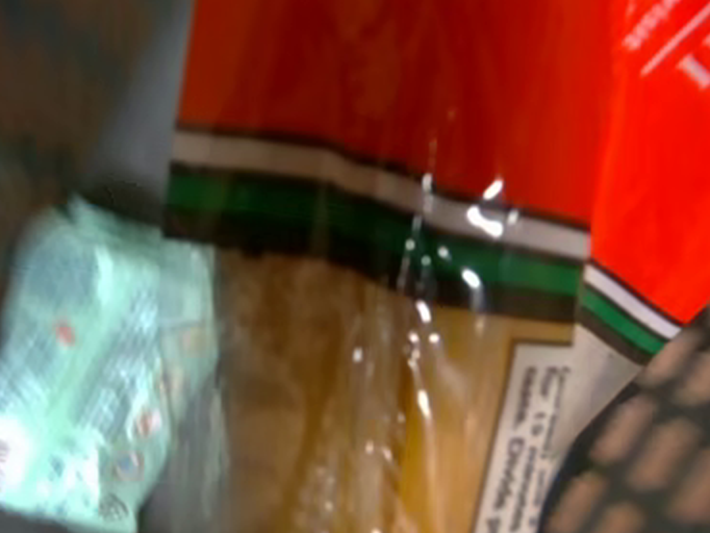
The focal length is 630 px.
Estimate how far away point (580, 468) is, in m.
0.263
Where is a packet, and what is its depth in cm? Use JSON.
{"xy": [56, 441], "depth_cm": 23.9}
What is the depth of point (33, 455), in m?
0.239
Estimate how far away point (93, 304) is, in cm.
23.2
